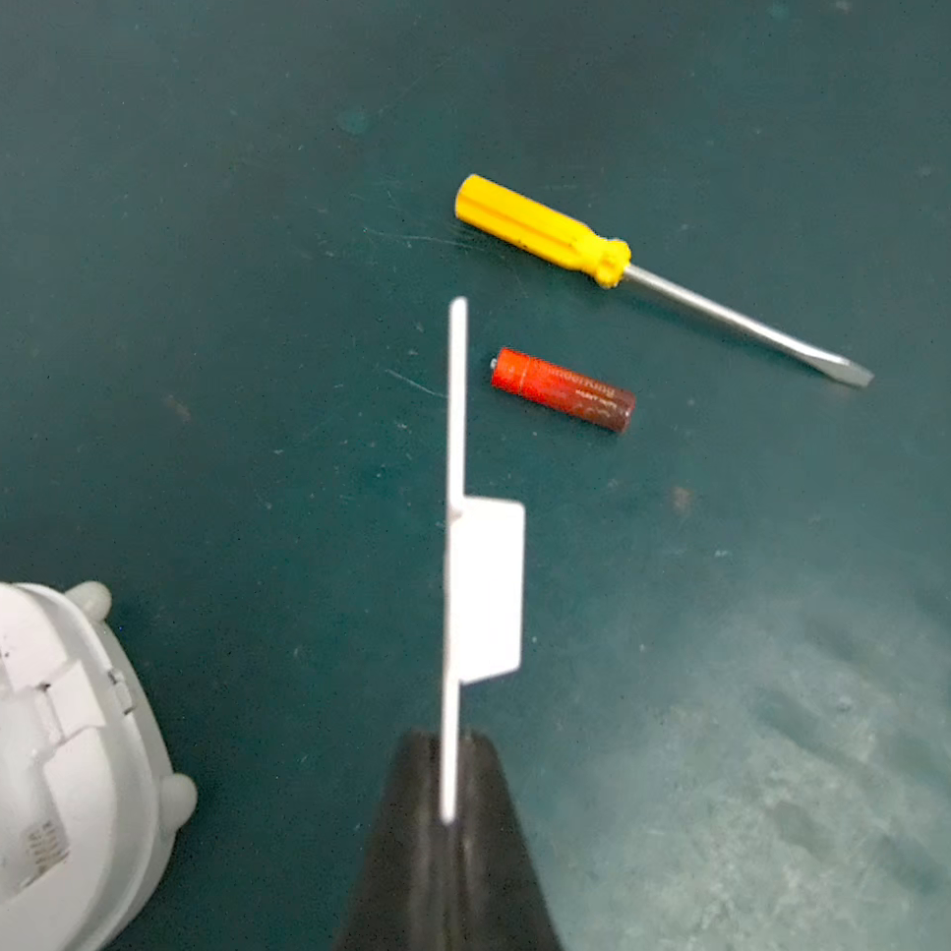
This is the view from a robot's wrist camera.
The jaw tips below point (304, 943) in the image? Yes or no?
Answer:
No.
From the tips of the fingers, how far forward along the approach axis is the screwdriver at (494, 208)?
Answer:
18.7 centimetres forward.
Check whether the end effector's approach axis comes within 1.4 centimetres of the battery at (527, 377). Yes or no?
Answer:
no
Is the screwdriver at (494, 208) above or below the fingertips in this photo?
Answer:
The screwdriver at (494, 208) appears above the fingertips in the photo.
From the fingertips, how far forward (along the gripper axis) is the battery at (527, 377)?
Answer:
14.0 centimetres along the approach axis.
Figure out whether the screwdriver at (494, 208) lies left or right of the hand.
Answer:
Hmm, right.
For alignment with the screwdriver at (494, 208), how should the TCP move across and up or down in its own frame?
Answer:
Go 1.6 centimetres right and 3.7 centimetres up.
